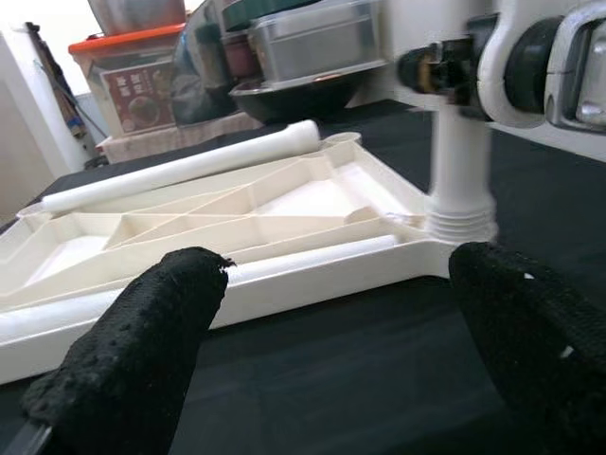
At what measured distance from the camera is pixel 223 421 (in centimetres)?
19.9

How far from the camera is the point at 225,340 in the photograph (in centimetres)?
25.1

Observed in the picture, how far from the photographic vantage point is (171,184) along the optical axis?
0.451 meters

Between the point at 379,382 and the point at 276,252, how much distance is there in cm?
11.6

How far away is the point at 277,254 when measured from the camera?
279mm

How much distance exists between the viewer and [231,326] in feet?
0.859

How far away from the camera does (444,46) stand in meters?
0.201

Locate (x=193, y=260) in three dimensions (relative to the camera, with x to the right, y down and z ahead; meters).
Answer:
(-0.026, 0.007, 0.087)

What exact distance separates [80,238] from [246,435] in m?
0.343

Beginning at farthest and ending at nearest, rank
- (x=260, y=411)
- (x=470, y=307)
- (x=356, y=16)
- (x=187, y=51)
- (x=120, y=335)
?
(x=187, y=51) → (x=356, y=16) → (x=260, y=411) → (x=470, y=307) → (x=120, y=335)

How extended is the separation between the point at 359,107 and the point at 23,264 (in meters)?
0.679

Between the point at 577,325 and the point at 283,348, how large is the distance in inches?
7.66

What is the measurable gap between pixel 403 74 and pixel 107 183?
0.359m

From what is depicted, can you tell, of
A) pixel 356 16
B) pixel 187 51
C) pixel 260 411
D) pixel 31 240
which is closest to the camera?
pixel 260 411

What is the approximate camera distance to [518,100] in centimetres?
18.1

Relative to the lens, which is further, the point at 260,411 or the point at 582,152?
the point at 582,152

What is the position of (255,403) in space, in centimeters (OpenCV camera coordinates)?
(-2.8, 9.4, 20.6)

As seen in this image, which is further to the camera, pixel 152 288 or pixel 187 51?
pixel 187 51

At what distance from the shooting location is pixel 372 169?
0.431 m

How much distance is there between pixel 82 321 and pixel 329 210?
234mm

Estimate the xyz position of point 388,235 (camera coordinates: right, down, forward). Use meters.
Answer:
(0.059, 0.005, 0.276)

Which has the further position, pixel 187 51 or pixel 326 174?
pixel 187 51

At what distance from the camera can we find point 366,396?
0.647 ft
